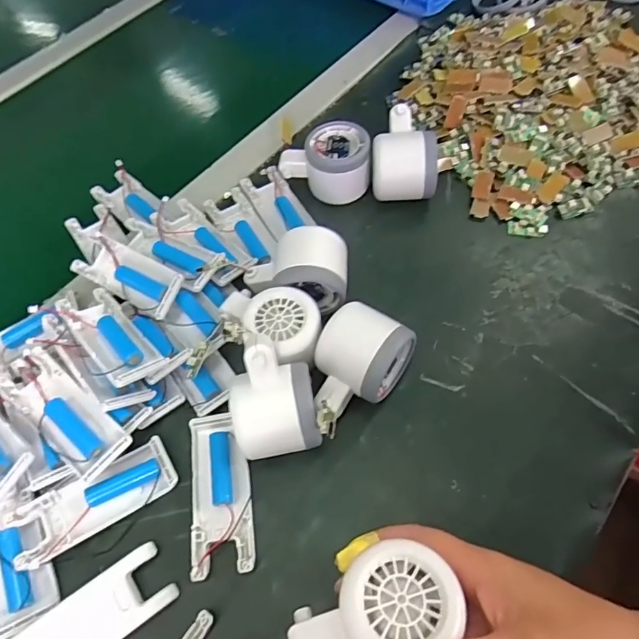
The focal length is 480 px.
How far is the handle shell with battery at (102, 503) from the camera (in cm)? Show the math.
Endpoints: (13, 561), (177, 472)
Physical size ≈ 12.7 cm
Apparent size = √((177 − 13)² + (561 − 472)²) = 187 px
Distance from the camera = focal length × physical size ÷ apparent size = 480 × 12.7 ÷ 187 = 32.6 cm
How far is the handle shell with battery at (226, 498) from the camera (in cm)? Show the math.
Endpoints: (204, 417), (205, 579)
Physical size ≈ 11.3 cm
Apparent size = √((205 − 204)² + (579 − 417)²) = 162 px
Distance from the camera = focal length × physical size ÷ apparent size = 480 × 11.3 ÷ 162 = 33.5 cm
